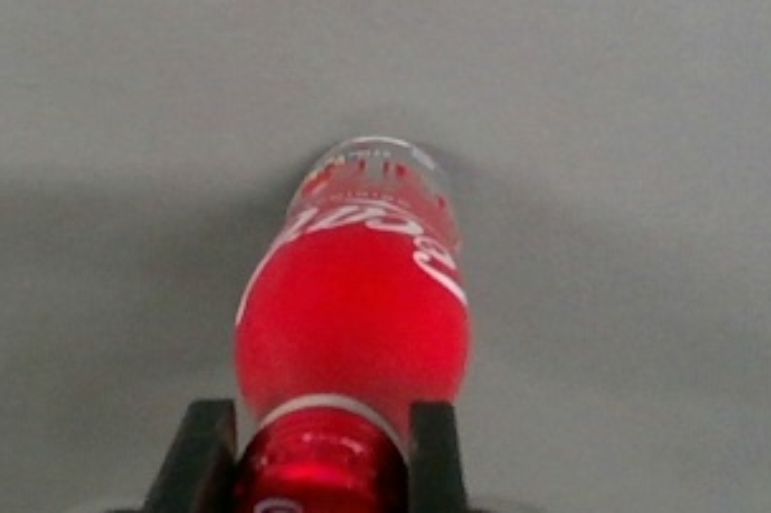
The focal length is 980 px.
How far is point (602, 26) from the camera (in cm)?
32.1
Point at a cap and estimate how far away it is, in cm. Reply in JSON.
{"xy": [320, 486], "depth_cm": 12.9}
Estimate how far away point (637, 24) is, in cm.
32.1
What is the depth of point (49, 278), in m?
0.338
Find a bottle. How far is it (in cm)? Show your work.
Location: (353, 321)
Endpoints: (240, 377), (458, 384)
Span in pixels = sqrt((458 - 240)**2 + (384 - 377)**2) = 218 px
Real span ~ 4.0 cm
Distance from the camera = focal length * real span / span in pixels = 980 * 4.0 / 218 = 18.0 cm
